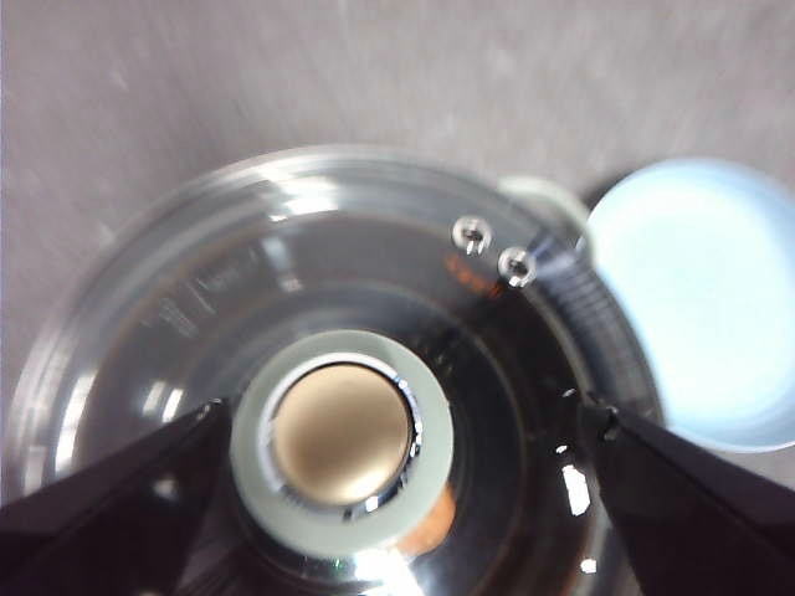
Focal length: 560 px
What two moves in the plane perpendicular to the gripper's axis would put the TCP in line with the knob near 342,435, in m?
Left by 0.019 metres, down by 0.022 metres
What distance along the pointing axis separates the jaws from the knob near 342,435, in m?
0.023 metres
